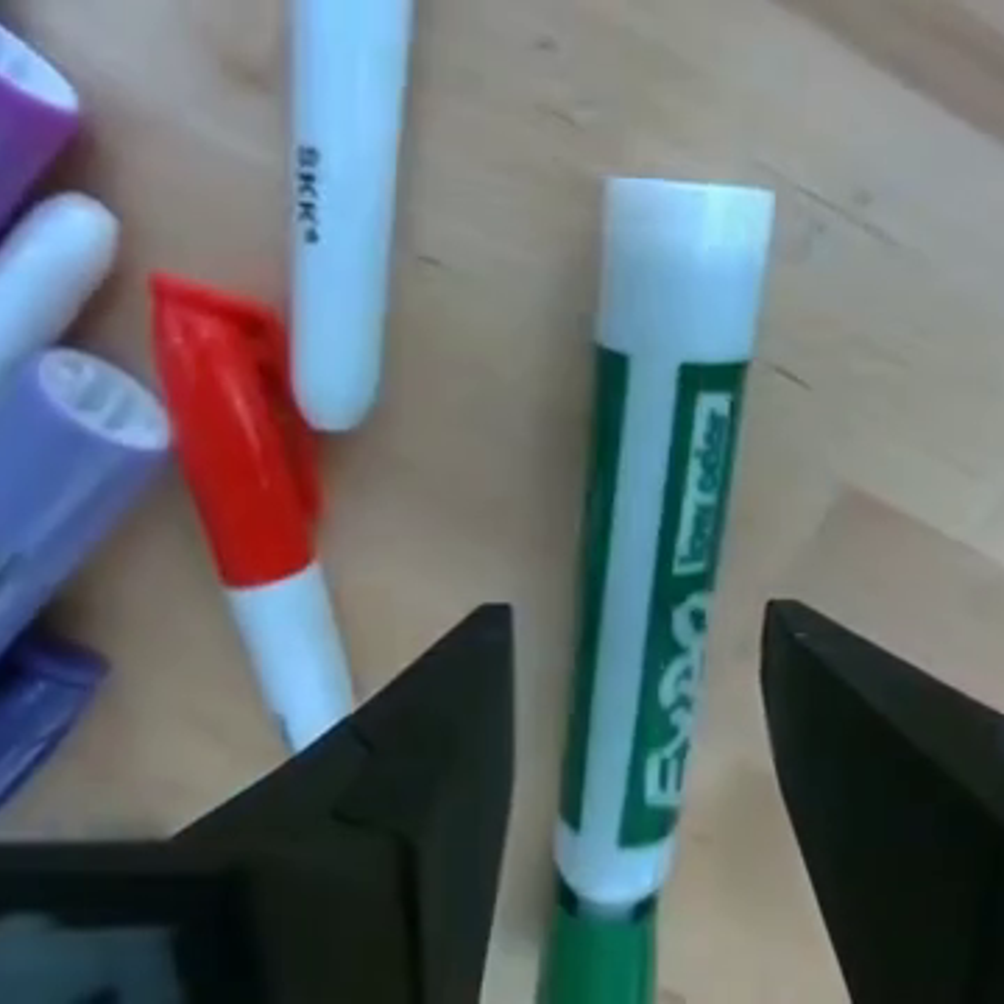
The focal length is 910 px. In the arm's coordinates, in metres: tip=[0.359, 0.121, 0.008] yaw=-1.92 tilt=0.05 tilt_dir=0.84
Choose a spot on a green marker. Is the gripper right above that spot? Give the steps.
Green marker: at (642, 559)
Where the gripper would land: (658, 655)
Error right in the image ≈ -0.003 m
Error up in the image ≈ 0.016 m
Image right, in the arm's axes = (cos(yaw), sin(yaw)) = (cos(-1.92), sin(-1.92)) = (-0.342, -0.940)
Image up, in the arm's axes = (-sin(yaw), cos(yaw)) = (0.940, -0.342)
Move = error right × image right + error up × image up = -0.003 × (-0.342, -0.940) + 0.016 × (0.940, -0.342) = (0.016, -0.003) m
New position = tip + move = (0.359, 0.121) + (0.016, -0.003) = (0.375, 0.118) m
Distance to move = √(0.016² + (-0.003)²) = 0.016 m
Lined up (within 0.02 m)? 0.016 < 0.02, so yes
